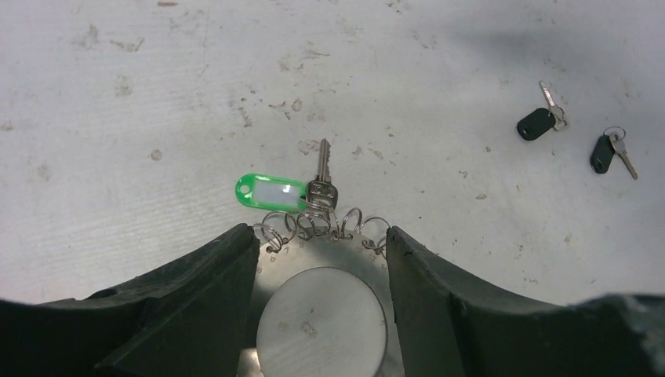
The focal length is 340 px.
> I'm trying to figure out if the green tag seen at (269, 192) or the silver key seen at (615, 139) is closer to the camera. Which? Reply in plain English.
In the comparison between the green tag seen at (269, 192) and the silver key seen at (615, 139), the closer to the camera is the green tag.
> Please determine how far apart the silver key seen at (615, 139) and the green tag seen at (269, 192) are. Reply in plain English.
Straight-line distance, the silver key seen at (615, 139) to the green tag seen at (269, 192): 35.9cm.
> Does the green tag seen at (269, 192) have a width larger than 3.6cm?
no
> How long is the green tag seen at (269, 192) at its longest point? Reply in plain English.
Measured end to end, the green tag seen at (269, 192) is approximately 4.5cm.
